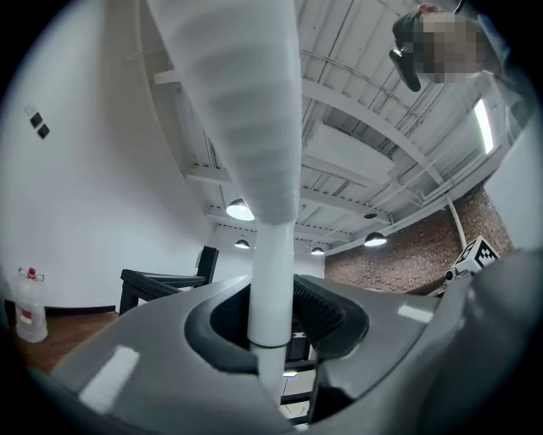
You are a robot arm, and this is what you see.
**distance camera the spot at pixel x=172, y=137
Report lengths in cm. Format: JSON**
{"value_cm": 165.6}

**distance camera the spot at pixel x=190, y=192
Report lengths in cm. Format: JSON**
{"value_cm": 282.0}

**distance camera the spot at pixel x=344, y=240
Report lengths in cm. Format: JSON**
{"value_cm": 490.5}

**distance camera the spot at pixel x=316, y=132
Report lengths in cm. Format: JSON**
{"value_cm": 141.0}

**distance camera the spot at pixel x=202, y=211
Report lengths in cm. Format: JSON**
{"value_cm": 376.3}

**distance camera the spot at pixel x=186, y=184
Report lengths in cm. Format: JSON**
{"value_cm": 255.2}

